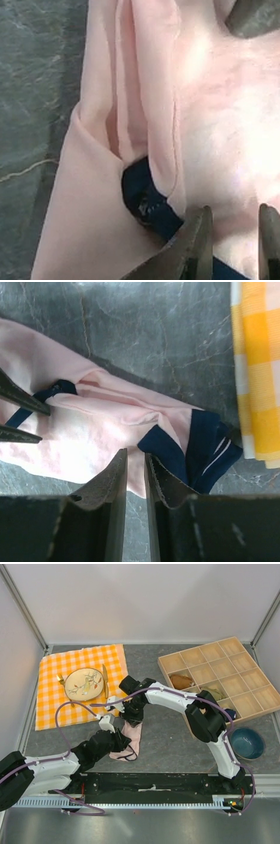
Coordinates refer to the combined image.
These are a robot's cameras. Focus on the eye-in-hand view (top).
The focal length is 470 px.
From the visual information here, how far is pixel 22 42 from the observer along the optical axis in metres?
0.14

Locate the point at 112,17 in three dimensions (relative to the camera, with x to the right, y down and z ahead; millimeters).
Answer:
(-8, -37, 148)

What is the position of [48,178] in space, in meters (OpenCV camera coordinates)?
(-0.026, 0.011, 0.145)

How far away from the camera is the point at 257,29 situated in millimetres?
137

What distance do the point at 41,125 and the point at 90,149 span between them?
1.6cm

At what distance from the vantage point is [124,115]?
146 millimetres

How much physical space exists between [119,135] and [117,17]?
0.116 ft

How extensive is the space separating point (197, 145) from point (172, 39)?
0.03 meters

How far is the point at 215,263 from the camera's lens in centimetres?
15.0

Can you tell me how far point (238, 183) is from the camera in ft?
0.50

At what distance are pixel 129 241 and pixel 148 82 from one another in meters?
0.05

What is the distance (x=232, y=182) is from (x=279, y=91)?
0.04 meters

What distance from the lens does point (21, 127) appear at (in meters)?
0.14

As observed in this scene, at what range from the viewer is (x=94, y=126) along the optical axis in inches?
5.69

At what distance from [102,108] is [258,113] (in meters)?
0.05

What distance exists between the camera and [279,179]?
0.16 metres

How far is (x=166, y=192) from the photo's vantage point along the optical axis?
142mm

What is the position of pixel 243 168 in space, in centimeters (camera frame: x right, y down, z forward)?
(3.4, 0.9, 15.2)
